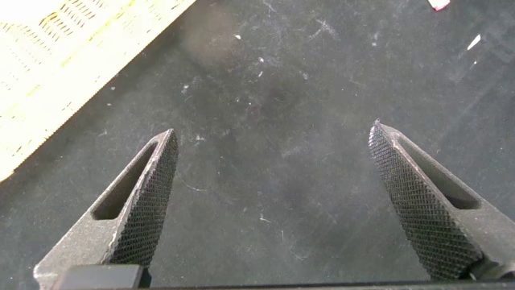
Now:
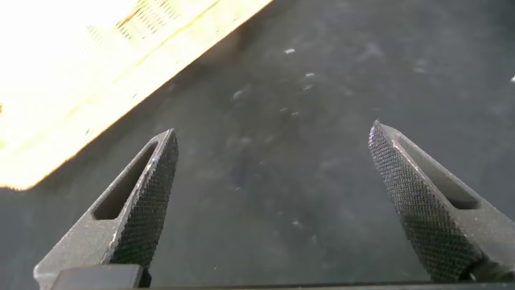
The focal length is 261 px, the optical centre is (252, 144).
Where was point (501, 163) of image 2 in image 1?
[460, 131]
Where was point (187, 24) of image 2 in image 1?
[114, 16]
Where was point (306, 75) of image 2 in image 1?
[258, 60]
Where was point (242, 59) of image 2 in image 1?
[187, 50]
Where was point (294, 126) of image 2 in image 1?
[249, 117]
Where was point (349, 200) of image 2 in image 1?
[314, 188]
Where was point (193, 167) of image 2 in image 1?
hidden
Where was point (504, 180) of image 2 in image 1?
[464, 148]
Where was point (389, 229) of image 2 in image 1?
[357, 213]
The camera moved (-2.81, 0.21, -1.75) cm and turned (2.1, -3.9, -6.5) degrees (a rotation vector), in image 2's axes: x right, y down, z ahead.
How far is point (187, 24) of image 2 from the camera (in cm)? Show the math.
In image 1: (114, 16)
Lens distortion: small
Corrected for the turn = (114, 16) rotated by (-2.1, 3.9, 6.5) degrees = (152, 18)
Disparity in x = 152 - 187 = -35 px
Pixels from centre = 152 - 252 = -100 px
Depth = (focal length * move right - pixels from centre * move ahead) / disparity = (261 * (-2.81) - (-100) * (-1.75)) / (-35) = (-733.41 - 175) / (-35) = -908.41 / (-35) = 26.0 cm
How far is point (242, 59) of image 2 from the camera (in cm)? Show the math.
In image 1: (187, 50)
Lens distortion: small
Corrected for the turn = (187, 50) rotated by (-2.1, 3.9, 6.5) degrees = (216, 56)
Disparity in x = 216 - 242 = -26 px
Pixels from centre = 216 - 252 = -36 px
Depth = (focal length * move right - pixels from centre * move ahead) / disparity = (261 * (-2.81) - (-36) * (-1.75)) / (-26) = (-733.41 - 63) / (-26) = -796.41 / (-26) = 30.6 cm
